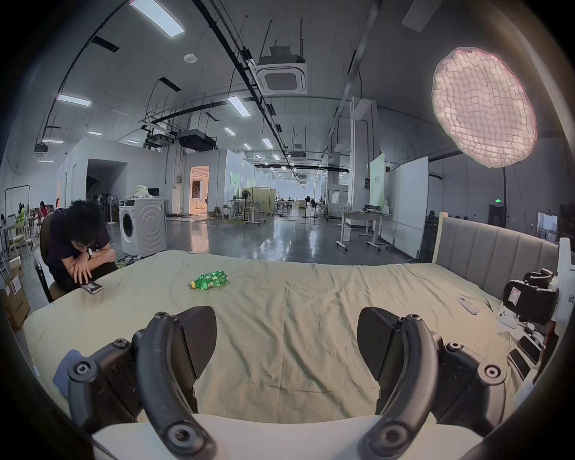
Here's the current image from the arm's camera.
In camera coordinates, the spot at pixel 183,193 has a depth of 658.5 cm.
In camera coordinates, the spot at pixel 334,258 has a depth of 266.9 cm.
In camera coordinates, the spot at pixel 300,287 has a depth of 70.8 cm.
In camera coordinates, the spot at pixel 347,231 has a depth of 370.7 cm.
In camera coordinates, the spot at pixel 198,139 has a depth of 553.0 cm.
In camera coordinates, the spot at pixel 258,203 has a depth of 626.8 cm.
